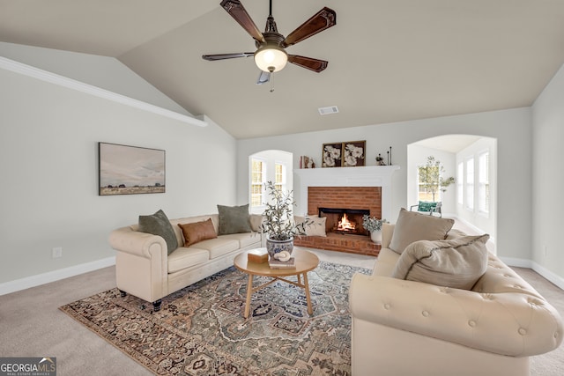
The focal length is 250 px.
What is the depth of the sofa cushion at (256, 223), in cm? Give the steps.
Opposite edges: (258, 214), (258, 232)
True size ≈ 29.8 cm
Size in the image = 232 - 214 = 18 px
Depth = focal length × true size / size in the image = 250 × 29.8 / 18 = 413.9 cm
